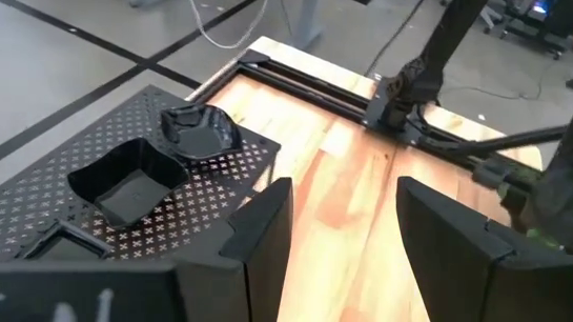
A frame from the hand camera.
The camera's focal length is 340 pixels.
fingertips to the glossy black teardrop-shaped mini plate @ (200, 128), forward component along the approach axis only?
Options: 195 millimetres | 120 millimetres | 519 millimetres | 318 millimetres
318 millimetres
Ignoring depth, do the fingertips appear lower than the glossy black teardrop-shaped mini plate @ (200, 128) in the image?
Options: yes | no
yes
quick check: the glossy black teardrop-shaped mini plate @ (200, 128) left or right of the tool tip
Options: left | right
left
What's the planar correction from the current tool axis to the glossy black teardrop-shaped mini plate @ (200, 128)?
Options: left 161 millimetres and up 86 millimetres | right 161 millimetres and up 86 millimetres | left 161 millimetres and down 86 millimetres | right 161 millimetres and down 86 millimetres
left 161 millimetres and down 86 millimetres
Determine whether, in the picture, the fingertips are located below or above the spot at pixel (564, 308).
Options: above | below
above
